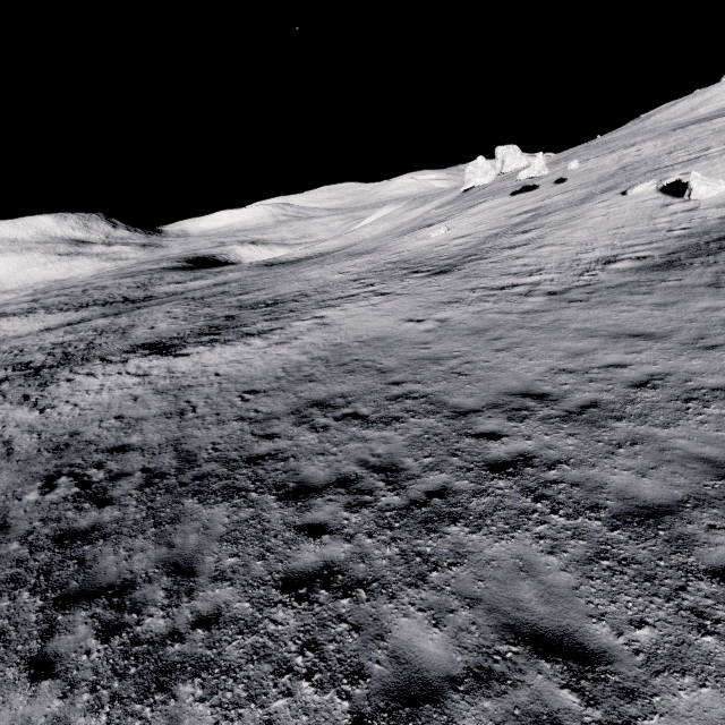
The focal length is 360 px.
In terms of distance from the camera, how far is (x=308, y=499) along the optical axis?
7320 mm

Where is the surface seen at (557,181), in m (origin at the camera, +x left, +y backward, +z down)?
(-21.36, -39.62, -19.75)

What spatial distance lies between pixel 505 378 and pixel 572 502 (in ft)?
15.2

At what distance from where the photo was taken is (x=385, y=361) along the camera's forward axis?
43.8 ft

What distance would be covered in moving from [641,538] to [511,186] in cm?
5480

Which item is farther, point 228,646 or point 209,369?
point 209,369

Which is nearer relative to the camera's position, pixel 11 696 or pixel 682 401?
pixel 11 696

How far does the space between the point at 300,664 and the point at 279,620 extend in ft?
2.40

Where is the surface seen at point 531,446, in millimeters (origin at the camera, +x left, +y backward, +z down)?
(-3356, -7184, 1672)

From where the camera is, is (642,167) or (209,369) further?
(642,167)

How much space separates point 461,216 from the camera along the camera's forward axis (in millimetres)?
42719

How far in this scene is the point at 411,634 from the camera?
4.50m

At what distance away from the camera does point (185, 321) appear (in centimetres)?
3225

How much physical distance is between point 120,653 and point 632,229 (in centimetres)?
2596

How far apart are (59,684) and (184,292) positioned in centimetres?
6467

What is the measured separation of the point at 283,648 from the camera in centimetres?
468

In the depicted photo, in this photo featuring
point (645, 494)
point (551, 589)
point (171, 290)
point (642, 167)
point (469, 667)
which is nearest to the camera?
point (469, 667)

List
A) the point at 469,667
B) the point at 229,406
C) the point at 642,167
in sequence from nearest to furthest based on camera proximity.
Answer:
1. the point at 469,667
2. the point at 229,406
3. the point at 642,167

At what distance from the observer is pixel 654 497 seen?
5469 mm

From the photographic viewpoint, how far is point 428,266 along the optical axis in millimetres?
27609

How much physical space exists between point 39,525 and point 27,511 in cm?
107

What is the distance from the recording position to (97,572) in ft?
21.8

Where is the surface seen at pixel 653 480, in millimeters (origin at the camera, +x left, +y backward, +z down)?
(-4612, -5754, 1879)
